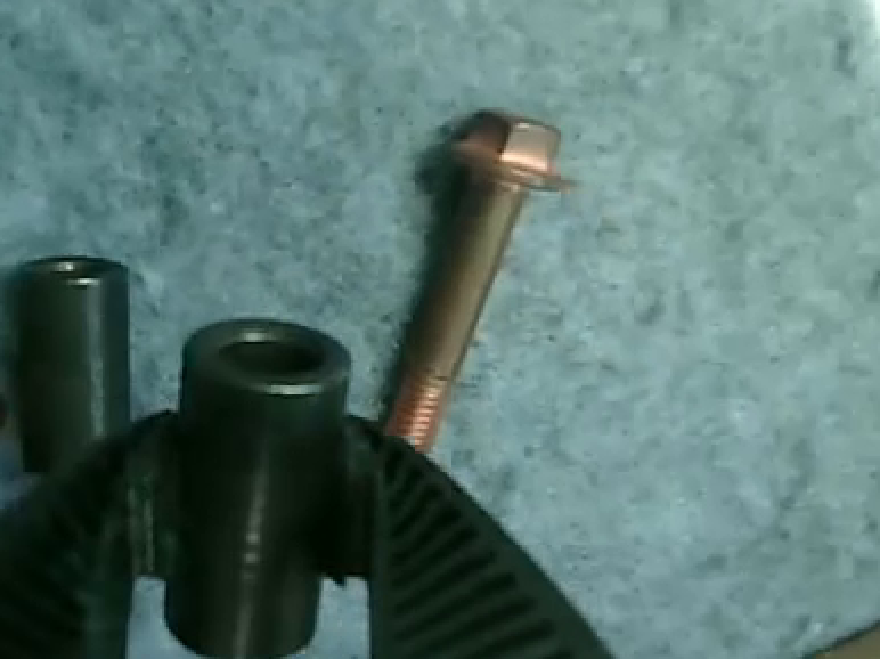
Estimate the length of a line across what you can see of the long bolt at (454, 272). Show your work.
Real size: about 5.2 cm
Edge pixels: (396, 383), (535, 121)
Size in the image = sqrt((535 - 396)^2 + (383 - 121)^2) = 297 px
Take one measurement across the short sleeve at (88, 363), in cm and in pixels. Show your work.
Real size: about 1.9 cm
Edge pixels: (13, 365), (129, 363)
Size in the image = sqrt((129 - 13)^2 + (365 - 363)^2) = 116 px
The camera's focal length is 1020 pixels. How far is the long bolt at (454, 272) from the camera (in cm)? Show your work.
Distance = focal length * real size / size in the image = 1020 * 5.2 / 297 = 17.9 cm
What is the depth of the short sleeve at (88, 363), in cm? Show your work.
Distance = focal length * real size / size in the image = 1020 * 1.9 / 116 = 16.7 cm
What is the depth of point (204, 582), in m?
0.115
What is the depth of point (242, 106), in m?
0.170
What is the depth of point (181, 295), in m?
0.176
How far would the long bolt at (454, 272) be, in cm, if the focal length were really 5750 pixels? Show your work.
Distance = focal length * real size / size in the image = 5750 * 5.2 / 297 = 100.7 cm
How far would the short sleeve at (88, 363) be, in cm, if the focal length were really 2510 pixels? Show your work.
Distance = focal length * real size / size in the image = 2510 * 1.9 / 116 = 41.1 cm
